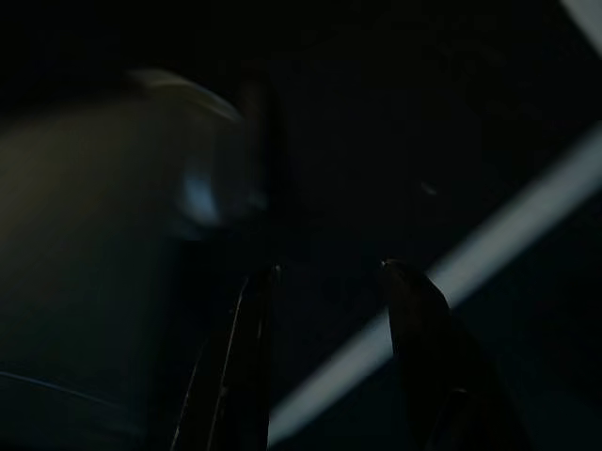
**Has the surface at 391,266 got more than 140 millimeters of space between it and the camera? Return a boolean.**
false

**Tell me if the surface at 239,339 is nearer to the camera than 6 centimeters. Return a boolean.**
false

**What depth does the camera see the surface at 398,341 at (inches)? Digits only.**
3.4

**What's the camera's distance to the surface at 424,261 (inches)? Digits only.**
21.5

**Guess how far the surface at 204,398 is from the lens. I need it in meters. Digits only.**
0.063

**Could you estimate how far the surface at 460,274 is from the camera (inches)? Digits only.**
21.5

